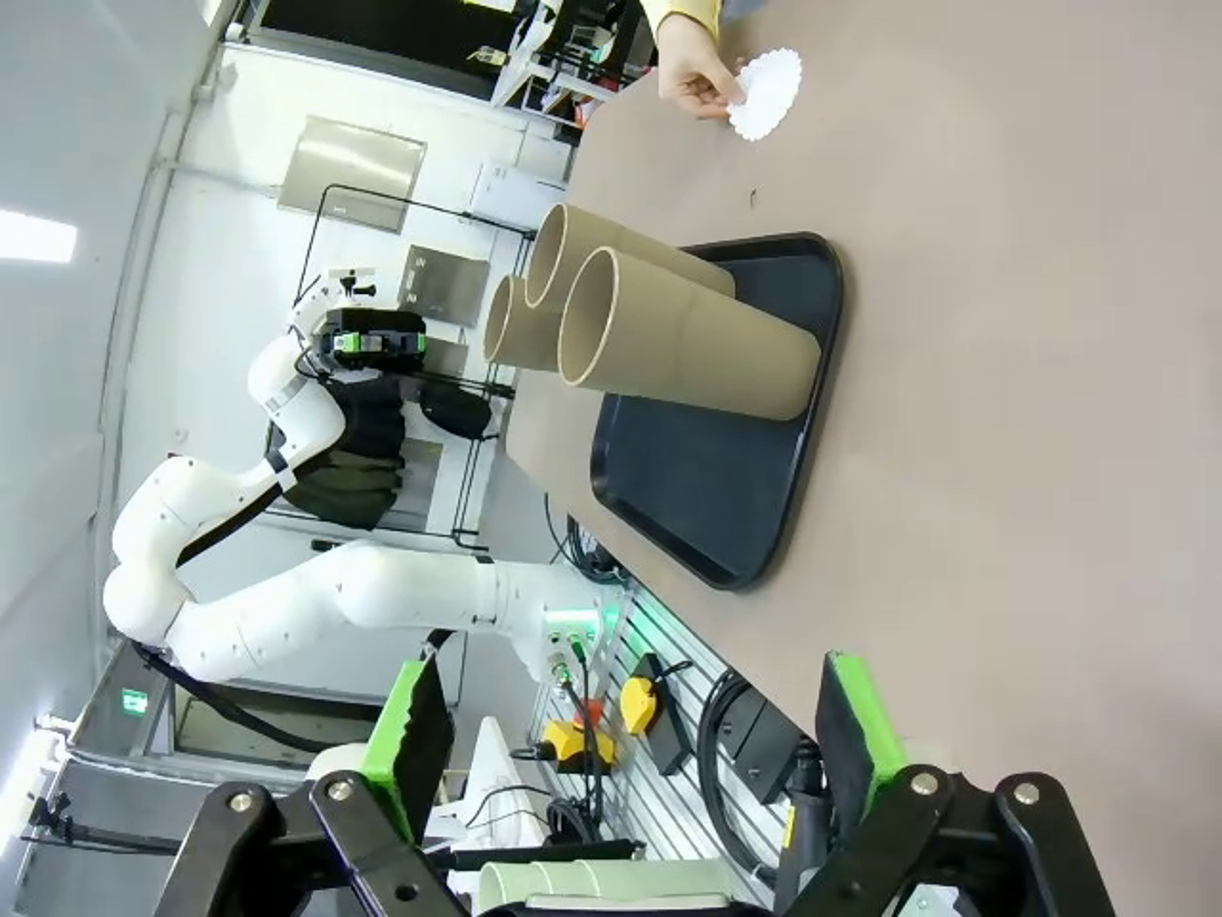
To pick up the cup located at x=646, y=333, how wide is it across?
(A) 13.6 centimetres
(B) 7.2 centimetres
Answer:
(B)
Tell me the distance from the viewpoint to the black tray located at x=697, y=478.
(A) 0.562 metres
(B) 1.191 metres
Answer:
(A)
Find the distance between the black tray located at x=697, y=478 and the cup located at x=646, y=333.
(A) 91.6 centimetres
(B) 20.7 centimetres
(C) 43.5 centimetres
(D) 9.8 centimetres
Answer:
(B)
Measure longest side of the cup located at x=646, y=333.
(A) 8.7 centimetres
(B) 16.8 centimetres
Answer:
(B)
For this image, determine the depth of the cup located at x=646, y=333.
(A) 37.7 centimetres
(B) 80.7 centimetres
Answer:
(A)
